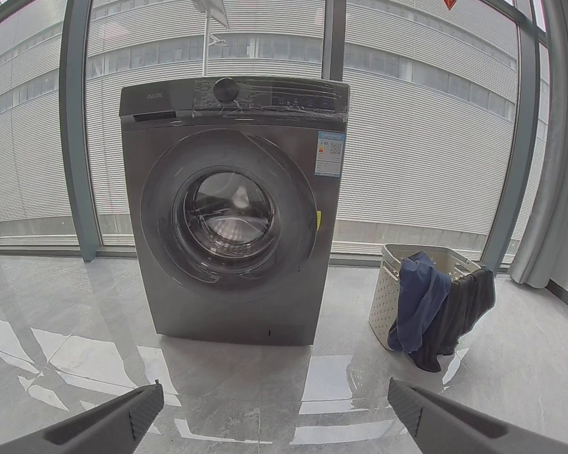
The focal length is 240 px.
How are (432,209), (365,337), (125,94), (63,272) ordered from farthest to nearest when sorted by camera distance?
(432,209) > (63,272) > (365,337) > (125,94)

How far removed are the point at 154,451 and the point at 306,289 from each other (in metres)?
0.628

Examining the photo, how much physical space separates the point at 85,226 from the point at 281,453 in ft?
5.338

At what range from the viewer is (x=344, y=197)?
1.463 m

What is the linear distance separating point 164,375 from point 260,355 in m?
0.331

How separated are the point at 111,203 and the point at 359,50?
1743 millimetres

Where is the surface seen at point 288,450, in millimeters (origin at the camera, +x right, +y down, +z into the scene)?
(20, 550, 443)

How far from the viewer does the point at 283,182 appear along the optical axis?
584 mm

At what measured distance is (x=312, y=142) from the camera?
58.6cm

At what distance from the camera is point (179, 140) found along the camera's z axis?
0.564 m

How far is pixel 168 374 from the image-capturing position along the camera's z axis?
62.4 cm

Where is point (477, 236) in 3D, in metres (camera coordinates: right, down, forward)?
(1.522, 0.027, 1.616)

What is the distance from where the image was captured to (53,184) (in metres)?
1.250

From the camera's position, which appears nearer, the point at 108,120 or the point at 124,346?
the point at 124,346

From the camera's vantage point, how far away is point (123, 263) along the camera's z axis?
4.296ft

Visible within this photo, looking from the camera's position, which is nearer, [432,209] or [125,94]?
[125,94]

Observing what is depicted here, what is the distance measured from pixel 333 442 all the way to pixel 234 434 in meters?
0.263

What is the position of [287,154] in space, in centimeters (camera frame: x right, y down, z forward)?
(0.8, -17.9, 59.3)

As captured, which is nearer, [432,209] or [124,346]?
[124,346]

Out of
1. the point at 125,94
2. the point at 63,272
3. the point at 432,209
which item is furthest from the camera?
the point at 432,209

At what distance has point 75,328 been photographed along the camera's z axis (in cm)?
73.0

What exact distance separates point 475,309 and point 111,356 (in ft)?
4.368

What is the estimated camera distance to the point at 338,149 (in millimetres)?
594
